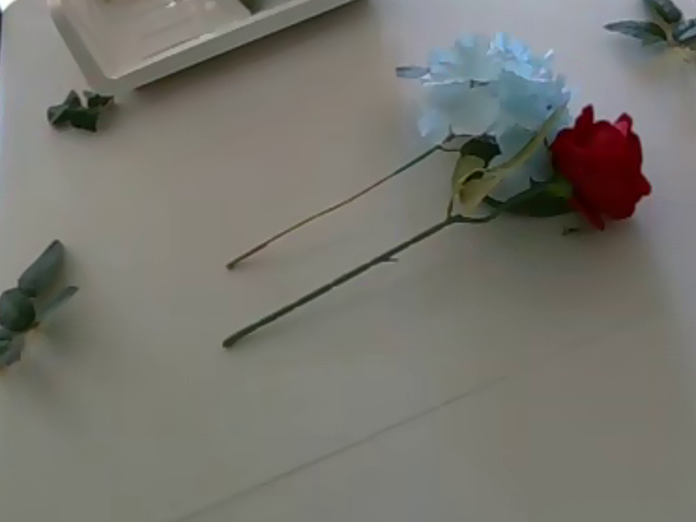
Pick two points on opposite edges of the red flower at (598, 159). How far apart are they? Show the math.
True size ≈ 8.0 cm
Endpoints: (581, 115), (622, 217)
Size in the image = sqrt((622 - 581)^2 + (217 - 115)^2) = 110 px
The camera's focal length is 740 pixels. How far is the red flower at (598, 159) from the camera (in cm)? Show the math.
Distance from the camera = focal length * true size / size in the image = 740 * 8.0 / 110 = 53.8 cm
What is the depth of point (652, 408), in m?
0.451
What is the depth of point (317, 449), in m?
0.480
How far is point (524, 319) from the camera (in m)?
0.515
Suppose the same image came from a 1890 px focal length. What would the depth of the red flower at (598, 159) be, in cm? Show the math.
Distance from the camera = focal length * true size / size in the image = 1890 * 8.0 / 110 = 137.5 cm
